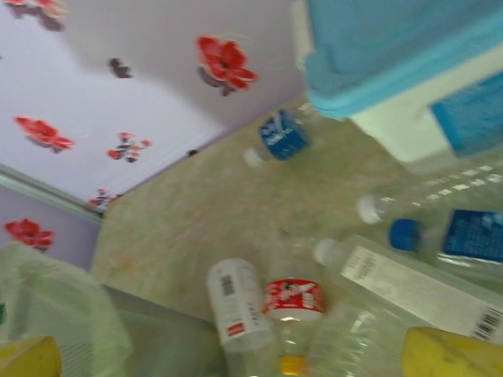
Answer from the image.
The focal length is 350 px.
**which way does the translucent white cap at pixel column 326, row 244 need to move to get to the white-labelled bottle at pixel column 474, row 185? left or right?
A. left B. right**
B. right

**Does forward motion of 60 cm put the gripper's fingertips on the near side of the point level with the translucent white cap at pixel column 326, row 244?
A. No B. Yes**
A. No

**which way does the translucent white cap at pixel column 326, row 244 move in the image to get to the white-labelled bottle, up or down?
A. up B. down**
A. up

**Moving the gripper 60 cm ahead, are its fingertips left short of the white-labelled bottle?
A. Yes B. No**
B. No

